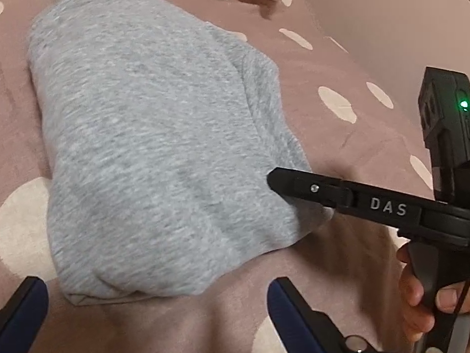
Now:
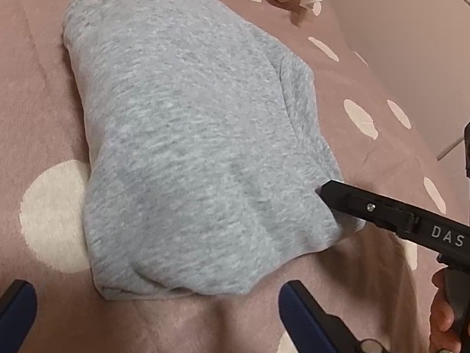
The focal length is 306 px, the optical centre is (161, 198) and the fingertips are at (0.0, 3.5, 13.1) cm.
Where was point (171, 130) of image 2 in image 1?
[116, 144]
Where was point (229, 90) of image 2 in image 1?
[185, 95]
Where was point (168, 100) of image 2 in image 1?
[113, 116]
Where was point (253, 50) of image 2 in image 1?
[211, 52]
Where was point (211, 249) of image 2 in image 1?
[161, 254]
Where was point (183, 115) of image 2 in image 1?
[128, 129]
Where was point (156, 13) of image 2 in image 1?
[106, 29]
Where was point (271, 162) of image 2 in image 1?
[223, 165]
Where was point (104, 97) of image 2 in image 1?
[56, 118]
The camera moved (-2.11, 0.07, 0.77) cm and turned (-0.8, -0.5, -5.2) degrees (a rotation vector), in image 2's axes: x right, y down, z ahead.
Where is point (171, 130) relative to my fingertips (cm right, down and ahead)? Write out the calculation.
Match in image 1: (116, 144)
Lens distortion: small
Without the rotation = (116, 144) rotated by (0.8, 0.5, 5.2) degrees = (124, 136)
Disparity in x = 124 − 171 = -47 px
Pixels from centre = 124 − 161 = -37 px
Depth = (focal length × move right − pixels from centre × move ahead) ÷ disparity = (306 × (-2.11) − (-37) × 0.77) ÷ (-47) = (-645.66 − (-28.49)) ÷ (-47) = -617.17 ÷ (-47) = 13.1 cm
Right of the camera = (x − centre x) × depth ÷ focal length = (171 − 161) × 13.1 ÷ 306 = 0.4 cm
Down from the camera = (y − centre y) × depth ÷ focal length = (130 − 198) × 13.1 ÷ 306 = -2.9 cm
From the fingertips = (right, down, depth) − fingertips = (0.4, -2.9, 13.1) − (0.0, 3.5, 13.1) = (0.4, -6.4, 0.0) cm
Is that point where the fingertips would close? no
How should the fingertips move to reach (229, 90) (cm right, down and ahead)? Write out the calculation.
Match in image 1: (185, 95)
Lens distortion: too large to triangulate
Depth ≈ 18.2 cm
Right of the camera ≈ 4.3 cm
Down from the camera ≈ -6.8 cm
From the fingertips = (right, down, depth) − fingertips = (4.3, -6.8, 18.2) − (0.0, 3.5, 13.1) = (4.3, -10.3, 5.1) cm
Is that point where the fingertips would close? no
